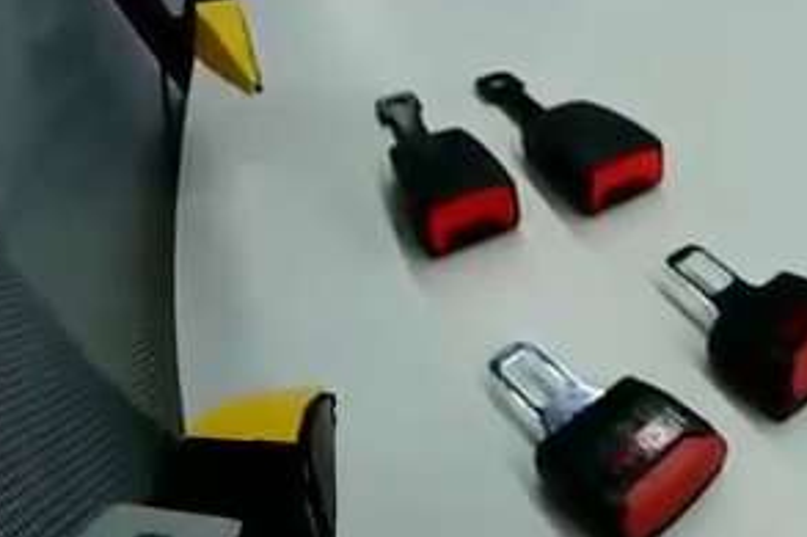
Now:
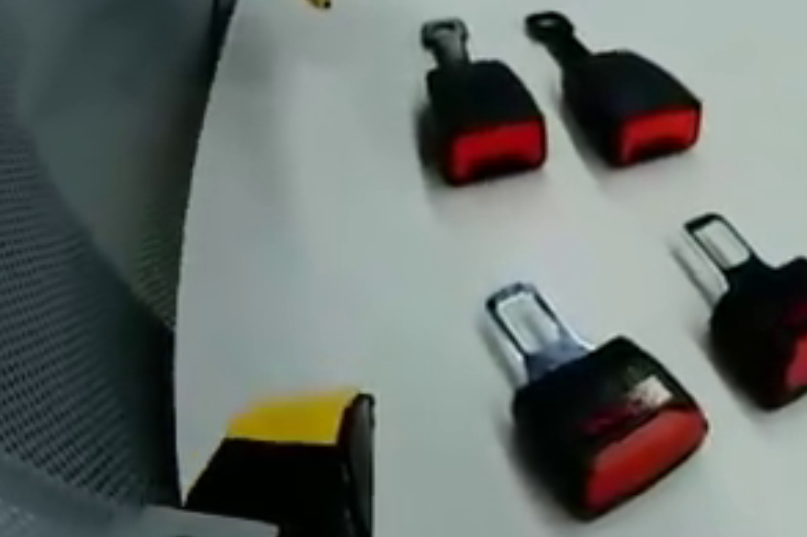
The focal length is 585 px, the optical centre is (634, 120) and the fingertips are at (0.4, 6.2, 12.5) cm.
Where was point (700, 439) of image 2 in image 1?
[722, 460]
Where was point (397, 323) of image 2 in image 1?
[406, 400]
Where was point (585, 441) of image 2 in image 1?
[611, 482]
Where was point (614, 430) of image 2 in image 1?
[638, 466]
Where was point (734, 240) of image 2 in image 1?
[715, 267]
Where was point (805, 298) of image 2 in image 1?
[795, 311]
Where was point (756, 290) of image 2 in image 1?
[745, 311]
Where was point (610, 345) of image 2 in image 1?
[617, 387]
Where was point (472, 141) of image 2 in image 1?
[446, 212]
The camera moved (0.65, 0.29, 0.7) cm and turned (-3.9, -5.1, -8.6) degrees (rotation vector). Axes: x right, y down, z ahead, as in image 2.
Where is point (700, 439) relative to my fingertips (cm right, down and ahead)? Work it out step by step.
Match in image 1: (722, 460)
Lens distortion: too large to triangulate
Depth ≈ 17.0 cm
Right of the camera ≈ 2.2 cm
Down from the camera ≈ 10.4 cm
From the fingertips = (right, down, depth) − fingertips = (2.2, 10.4, 17.0) − (0.4, 6.2, 12.5) = (1.8, 4.2, 4.5) cm
Between the fingers? no
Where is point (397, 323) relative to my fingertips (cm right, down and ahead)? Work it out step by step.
Match in image 1: (406, 400)
Lens distortion: too large to triangulate
Depth ≈ 20.4 cm
Right of the camera ≈ -9.2 cm
Down from the camera ≈ 7.9 cm
From the fingertips = (right, down, depth) − fingertips = (-9.2, 7.9, 20.4) − (0.4, 6.2, 12.5) = (-9.6, 1.7, 7.9) cm
Between the fingers? no
